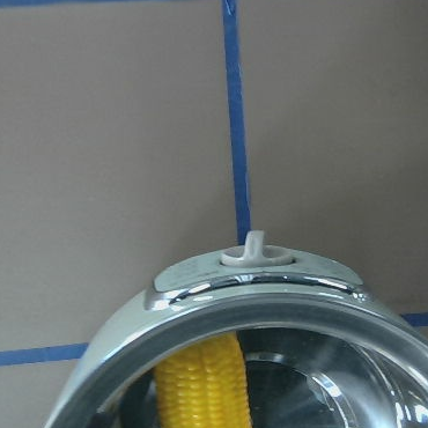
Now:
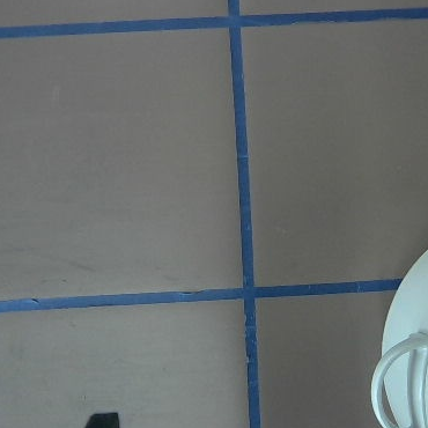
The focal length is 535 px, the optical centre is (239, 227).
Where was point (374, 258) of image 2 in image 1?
[64, 317]
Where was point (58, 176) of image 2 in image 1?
out of view
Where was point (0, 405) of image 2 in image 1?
out of view
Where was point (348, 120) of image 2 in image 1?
[19, 139]
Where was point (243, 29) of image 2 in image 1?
out of view
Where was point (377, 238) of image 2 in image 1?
[67, 292]
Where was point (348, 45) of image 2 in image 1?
[14, 39]
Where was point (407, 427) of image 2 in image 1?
out of view
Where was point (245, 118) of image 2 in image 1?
out of view
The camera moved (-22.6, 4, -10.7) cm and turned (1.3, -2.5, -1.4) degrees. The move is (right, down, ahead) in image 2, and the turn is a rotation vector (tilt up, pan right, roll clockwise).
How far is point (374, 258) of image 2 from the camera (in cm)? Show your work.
Match in image 1: (64, 317)
Lens distortion: small
With the camera's turn undone = (64, 317) rotated by (-1.3, 2.5, 1.4) degrees = (87, 324)
Shift in x = 87 - 374 = -287 px
Pixels from centre = 87 - 239 = -152 px
Depth = (focal length · move right - pixels from centre · move ahead) / shift = (535 · (-22.6) - (-152) · (-10.7)) / (-287) = (-12091 - 1626.4) / (-287) = -13717.4 / (-287) = 47.8 cm
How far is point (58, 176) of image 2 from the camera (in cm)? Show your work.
Match in image 1: out of view, so can't triangulate
Estimated depth ≈ 47.1 cm
